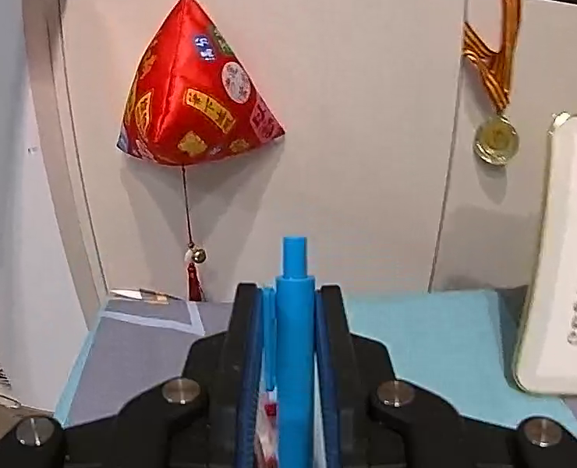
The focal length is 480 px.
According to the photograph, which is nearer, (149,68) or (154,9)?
(149,68)

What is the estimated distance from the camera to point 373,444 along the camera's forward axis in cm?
7.0

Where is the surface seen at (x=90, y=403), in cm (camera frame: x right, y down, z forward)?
(-16.6, 14.7, 36.3)

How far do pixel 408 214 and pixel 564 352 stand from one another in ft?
1.140

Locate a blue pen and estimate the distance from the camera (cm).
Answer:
[296,419], 11.3 cm

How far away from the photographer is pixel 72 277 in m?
0.661

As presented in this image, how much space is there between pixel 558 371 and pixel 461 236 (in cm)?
35.3

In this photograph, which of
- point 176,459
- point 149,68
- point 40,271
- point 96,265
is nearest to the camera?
point 176,459

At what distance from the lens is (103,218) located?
67.6 cm

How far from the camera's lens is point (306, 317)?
11.7 centimetres

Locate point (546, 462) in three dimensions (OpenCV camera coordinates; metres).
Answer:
(0.038, 0.036, 0.059)

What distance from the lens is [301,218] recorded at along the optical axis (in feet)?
2.203

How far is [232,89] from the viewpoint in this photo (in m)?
0.489

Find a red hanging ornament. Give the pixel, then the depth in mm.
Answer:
(199, 96), 454 mm

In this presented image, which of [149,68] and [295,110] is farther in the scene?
[295,110]

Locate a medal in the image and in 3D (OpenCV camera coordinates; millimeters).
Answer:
[497, 138], at (282, -123, 593)

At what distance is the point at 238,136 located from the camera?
0.526 m

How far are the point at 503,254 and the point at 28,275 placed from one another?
73.9cm

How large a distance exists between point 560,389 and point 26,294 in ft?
2.390

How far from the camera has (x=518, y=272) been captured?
2.377 feet
